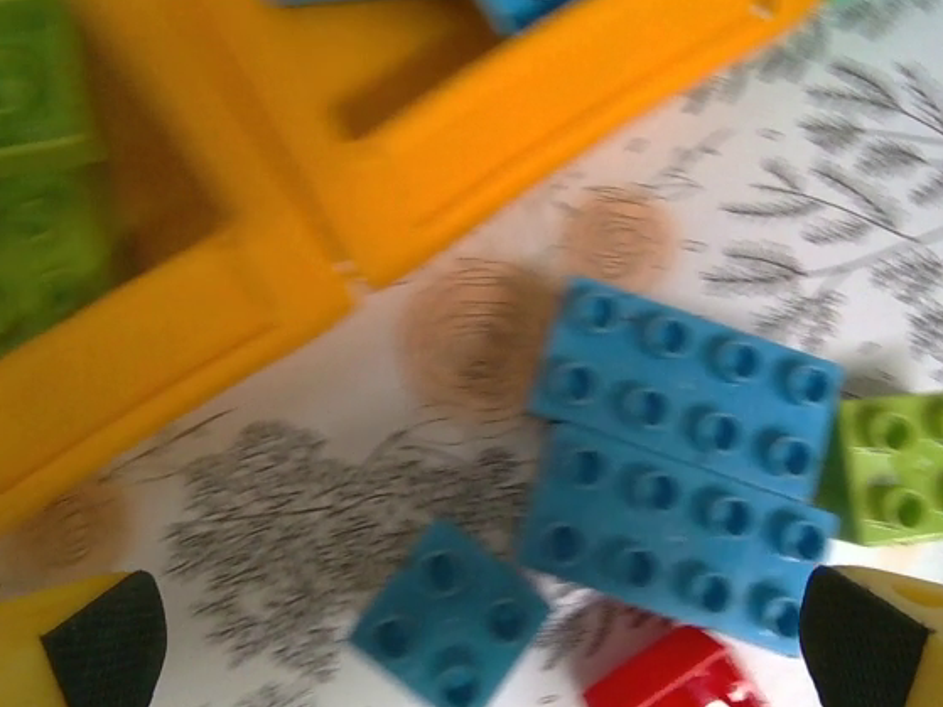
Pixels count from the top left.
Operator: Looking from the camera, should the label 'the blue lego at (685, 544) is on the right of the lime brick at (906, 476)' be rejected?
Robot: yes
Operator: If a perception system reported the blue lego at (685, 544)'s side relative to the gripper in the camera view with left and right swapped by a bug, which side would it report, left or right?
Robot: left
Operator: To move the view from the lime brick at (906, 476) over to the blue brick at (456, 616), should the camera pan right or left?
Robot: left
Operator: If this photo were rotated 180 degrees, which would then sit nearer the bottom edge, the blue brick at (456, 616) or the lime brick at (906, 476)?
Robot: the lime brick
